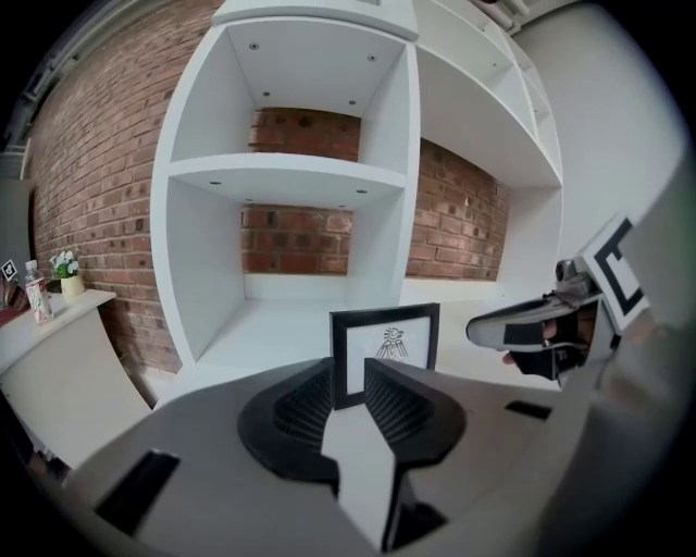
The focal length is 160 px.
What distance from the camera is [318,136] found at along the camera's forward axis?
1.238 ft

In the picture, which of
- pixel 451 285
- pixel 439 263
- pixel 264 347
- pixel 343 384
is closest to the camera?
pixel 343 384

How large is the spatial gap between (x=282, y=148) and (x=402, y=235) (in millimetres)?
435

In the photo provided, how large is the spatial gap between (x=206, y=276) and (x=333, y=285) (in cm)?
28.1

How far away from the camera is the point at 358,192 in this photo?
0.200 meters

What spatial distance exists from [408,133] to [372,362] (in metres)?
0.227

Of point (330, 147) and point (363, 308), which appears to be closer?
point (363, 308)

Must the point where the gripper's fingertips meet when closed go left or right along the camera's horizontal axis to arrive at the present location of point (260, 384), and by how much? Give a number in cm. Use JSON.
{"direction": "left", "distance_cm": 5.2}

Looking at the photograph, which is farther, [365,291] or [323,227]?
[323,227]

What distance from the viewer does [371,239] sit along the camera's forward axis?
0.835ft

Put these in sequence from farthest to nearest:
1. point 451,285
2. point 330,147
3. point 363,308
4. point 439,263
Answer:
point 439,263, point 451,285, point 330,147, point 363,308

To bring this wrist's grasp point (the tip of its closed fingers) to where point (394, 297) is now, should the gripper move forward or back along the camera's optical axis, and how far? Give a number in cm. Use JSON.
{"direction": "forward", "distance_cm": 8.3}

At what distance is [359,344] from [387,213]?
0.528ft

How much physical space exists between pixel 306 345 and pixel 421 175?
23.67 inches

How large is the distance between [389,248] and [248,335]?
262mm

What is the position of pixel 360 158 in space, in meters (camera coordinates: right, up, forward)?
(0.028, 0.260, 0.311)

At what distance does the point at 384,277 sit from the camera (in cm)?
20.9

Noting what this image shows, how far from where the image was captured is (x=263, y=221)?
16.20 inches

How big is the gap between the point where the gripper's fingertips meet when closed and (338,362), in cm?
6.3

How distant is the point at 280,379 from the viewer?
0.252 feet

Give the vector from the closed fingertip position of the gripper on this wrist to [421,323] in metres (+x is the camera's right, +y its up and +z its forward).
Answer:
(0.088, -0.007, 0.089)

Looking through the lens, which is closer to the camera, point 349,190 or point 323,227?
point 349,190

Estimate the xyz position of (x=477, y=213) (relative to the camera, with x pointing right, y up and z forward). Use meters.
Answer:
(0.571, 0.280, 0.583)

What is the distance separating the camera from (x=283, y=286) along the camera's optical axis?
1.284ft

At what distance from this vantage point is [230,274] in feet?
0.938

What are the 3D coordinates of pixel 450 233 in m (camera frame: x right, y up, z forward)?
(0.403, 0.173, 0.570)

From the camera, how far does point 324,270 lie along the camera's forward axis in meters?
0.491
